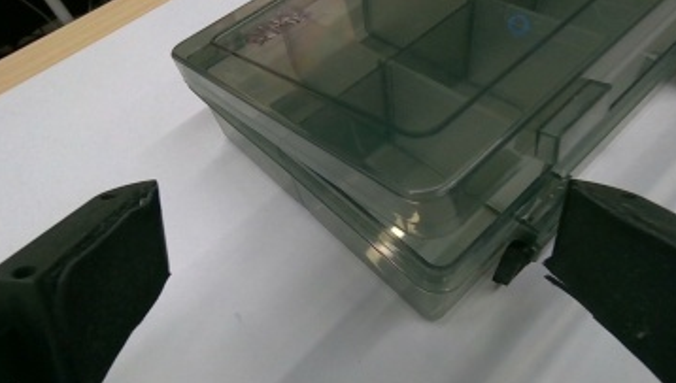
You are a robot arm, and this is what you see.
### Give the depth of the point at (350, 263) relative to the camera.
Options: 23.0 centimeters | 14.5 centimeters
14.5 centimeters

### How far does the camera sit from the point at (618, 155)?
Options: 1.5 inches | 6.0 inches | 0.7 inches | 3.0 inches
6.0 inches

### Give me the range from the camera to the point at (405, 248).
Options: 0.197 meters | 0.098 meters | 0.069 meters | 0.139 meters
0.098 meters

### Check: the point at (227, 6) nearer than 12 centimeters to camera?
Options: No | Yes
No

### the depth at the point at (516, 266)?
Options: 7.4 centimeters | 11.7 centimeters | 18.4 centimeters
11.7 centimeters

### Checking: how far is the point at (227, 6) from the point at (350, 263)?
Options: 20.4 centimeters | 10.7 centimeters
20.4 centimeters

